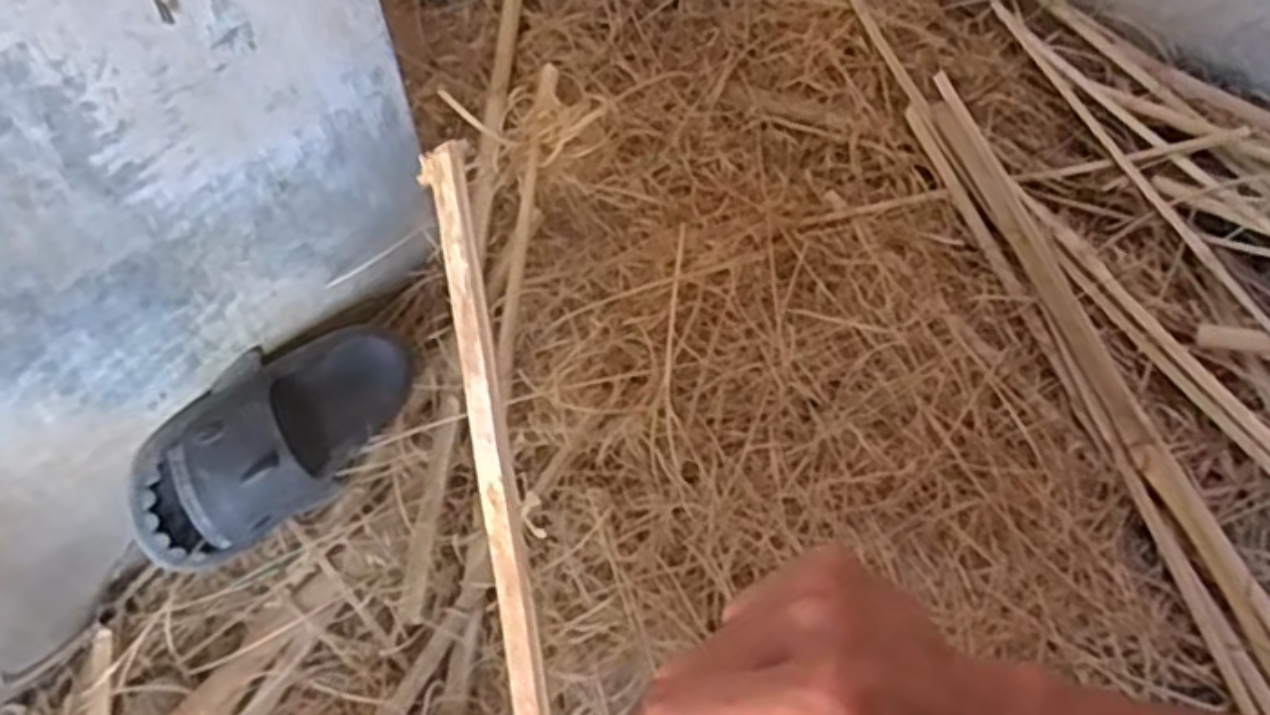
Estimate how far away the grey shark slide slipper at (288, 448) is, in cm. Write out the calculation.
Edges: (142, 551), (392, 333)
Physical span parallel to the image plane ≈ 30.7 cm
Span in pixels = √((392 − 142)² + (551 − 333)²) = 332 px
Focal length ≈ 1020 px
Depth = focal length × physical span / span in pixels = 1020 × 30.7 / 332 = 94.3 cm
